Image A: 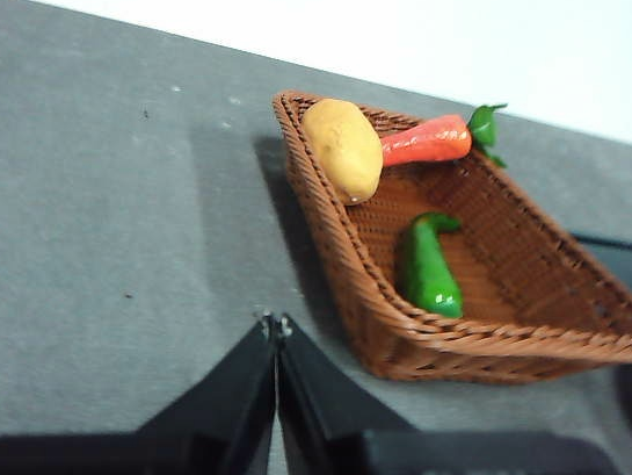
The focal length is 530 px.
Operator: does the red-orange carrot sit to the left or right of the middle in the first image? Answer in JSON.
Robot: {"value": "right"}
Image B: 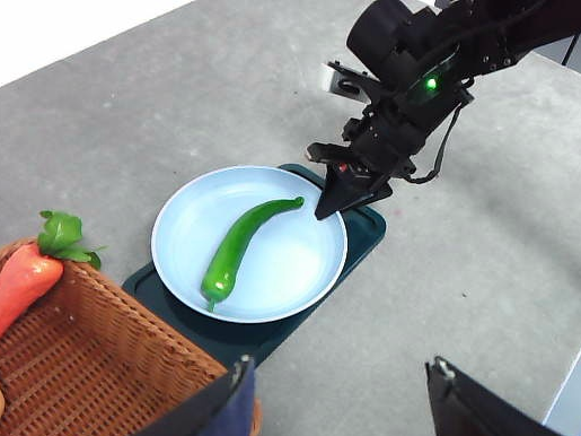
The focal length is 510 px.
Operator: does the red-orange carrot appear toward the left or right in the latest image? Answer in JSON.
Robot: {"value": "left"}
